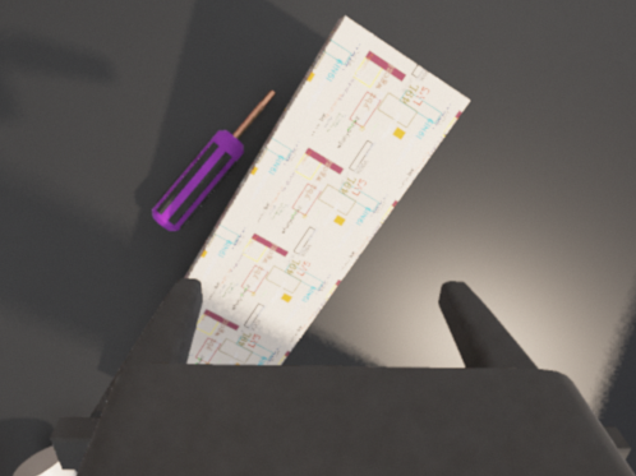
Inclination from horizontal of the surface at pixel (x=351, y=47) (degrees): 15
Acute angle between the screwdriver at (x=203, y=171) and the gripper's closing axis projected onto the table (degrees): 50
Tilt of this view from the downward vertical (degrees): 16
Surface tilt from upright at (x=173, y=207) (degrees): 82
